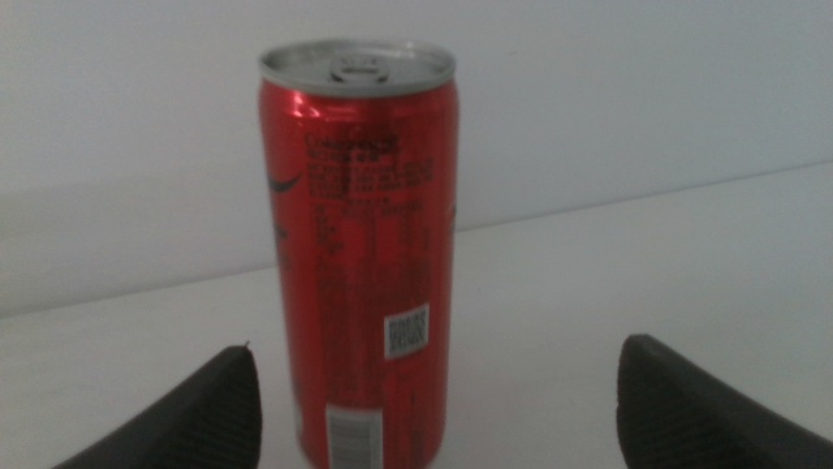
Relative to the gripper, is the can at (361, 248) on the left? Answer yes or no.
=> Yes.
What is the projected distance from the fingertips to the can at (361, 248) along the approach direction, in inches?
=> Roughly 2.0 inches ahead of the tips.
